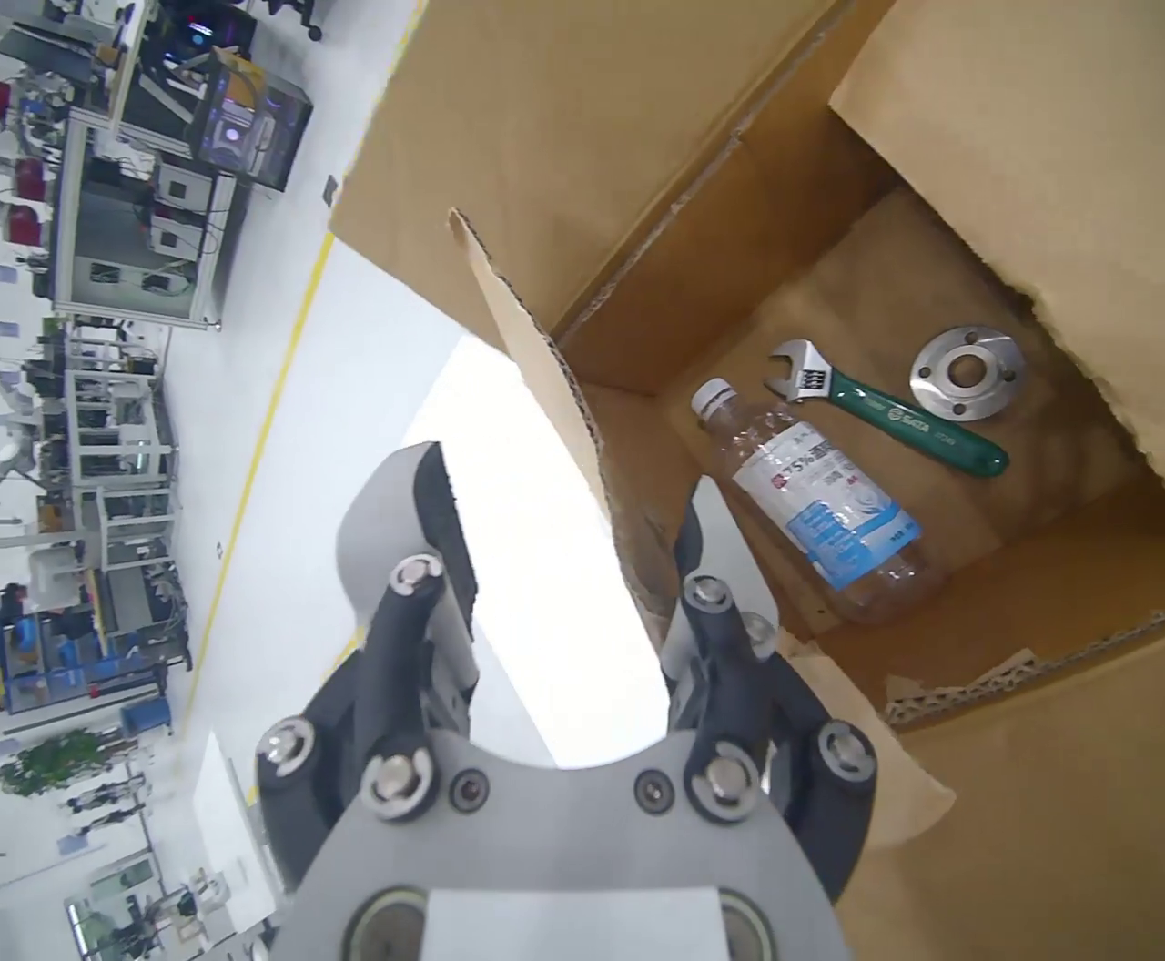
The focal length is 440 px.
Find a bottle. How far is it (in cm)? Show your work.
Location: (856, 535)
Opposite edges: (747, 403), (907, 606)
Size in pixels = √((907 − 747)² + (606 − 403)²) = 258 px
Real size ≈ 15.7 cm
Distance from the camera = focal length × real size / size in pixels = 440 × 15.7 / 258 = 26.8 cm
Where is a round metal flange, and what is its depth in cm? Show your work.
Location: (1001, 359)
Opposite edges: (919, 353), (1015, 393)
Size in pixels = √((1015 − 919)² + (393 − 353)²) = 104 px
Real size ≈ 5.6 cm
Distance from the camera = focal length × real size / size in pixels = 440 × 5.6 / 104 = 23.7 cm
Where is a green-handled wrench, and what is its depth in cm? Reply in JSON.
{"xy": [924, 431], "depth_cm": 26.4}
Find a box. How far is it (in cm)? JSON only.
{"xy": [693, 188], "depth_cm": 19.7}
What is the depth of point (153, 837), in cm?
476.6
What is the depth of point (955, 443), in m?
0.254
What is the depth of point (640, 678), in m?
0.406
